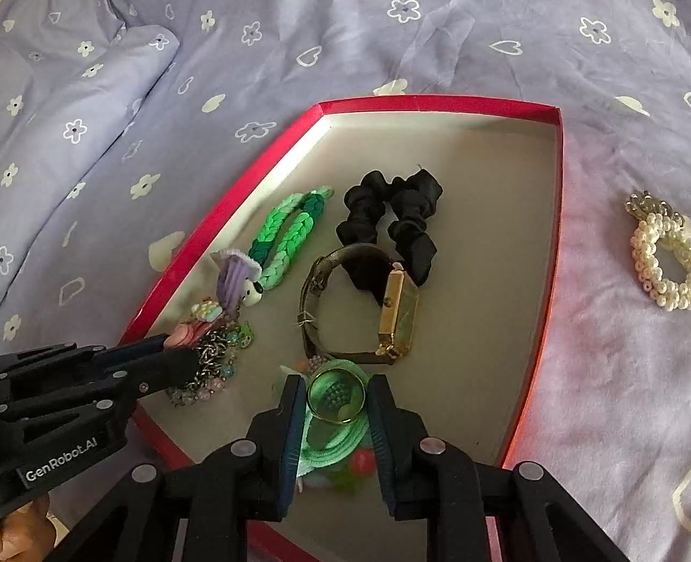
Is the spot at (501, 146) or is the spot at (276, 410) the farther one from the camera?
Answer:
The spot at (501, 146).
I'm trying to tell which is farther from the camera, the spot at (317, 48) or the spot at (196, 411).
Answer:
The spot at (317, 48).
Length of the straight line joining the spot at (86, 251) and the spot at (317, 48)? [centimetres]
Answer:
37.1 centimeters.
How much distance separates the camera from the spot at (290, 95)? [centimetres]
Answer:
33.4 centimeters.
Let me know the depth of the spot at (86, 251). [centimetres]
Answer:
28.4 centimeters.
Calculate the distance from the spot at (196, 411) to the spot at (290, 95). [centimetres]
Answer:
33.6 centimeters.
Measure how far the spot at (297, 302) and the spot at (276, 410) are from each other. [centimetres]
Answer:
8.8 centimeters.
